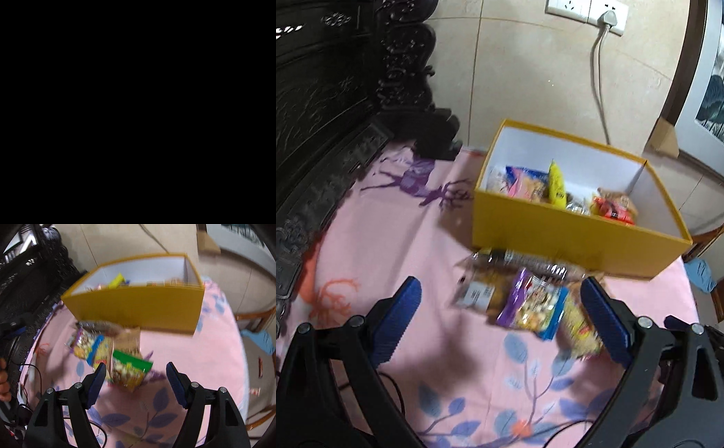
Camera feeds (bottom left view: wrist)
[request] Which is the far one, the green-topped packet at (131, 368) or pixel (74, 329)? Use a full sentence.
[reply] Ranking the green-topped packet at (131, 368) and pixel (74, 329) by depth, the farther comes out as pixel (74, 329).
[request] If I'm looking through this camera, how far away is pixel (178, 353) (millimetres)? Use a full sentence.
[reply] The depth of pixel (178, 353) is 192mm.
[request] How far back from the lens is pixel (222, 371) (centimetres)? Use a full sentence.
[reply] The distance from the camera to pixel (222, 371) is 14.4cm.
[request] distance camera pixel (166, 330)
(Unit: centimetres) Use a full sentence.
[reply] The range from the camera to pixel (166, 330) is 21.1cm.
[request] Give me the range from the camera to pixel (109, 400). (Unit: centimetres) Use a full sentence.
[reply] The camera is separated from pixel (109, 400) by 16.7cm.
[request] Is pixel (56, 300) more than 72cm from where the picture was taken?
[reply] no
